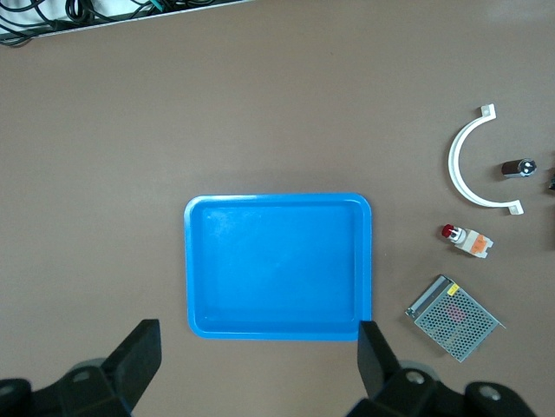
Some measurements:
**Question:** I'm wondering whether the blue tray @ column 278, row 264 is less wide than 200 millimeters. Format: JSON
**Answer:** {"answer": false}

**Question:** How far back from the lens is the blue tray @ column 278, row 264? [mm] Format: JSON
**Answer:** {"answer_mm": 631}

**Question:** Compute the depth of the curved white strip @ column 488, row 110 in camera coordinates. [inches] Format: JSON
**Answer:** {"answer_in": 23}

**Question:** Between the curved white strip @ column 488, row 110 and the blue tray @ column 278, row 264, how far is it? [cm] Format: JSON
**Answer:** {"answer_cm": 46}

